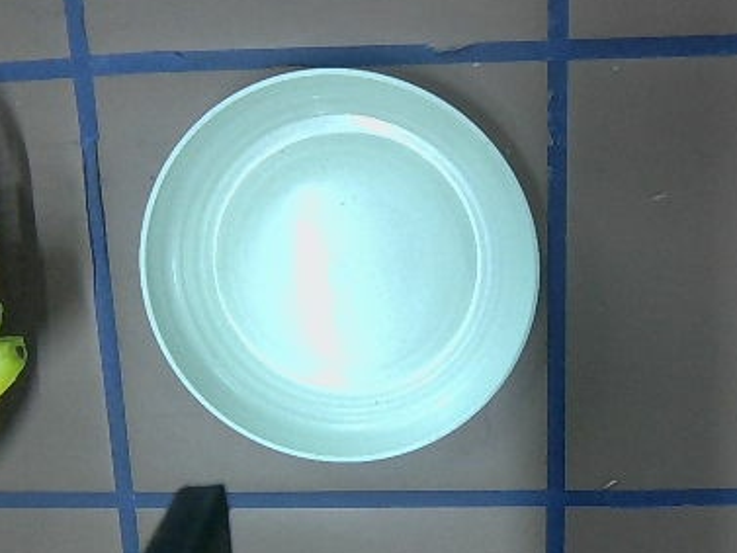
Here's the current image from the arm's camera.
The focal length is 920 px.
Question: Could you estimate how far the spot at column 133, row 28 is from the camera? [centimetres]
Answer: 46.4

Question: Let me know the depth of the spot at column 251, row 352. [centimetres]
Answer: 48.2

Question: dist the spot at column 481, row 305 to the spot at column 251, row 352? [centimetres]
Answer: 12.3

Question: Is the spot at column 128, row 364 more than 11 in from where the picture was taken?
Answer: yes

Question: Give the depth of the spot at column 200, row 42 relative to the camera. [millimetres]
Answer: 462

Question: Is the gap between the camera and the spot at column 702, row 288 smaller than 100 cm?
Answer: yes

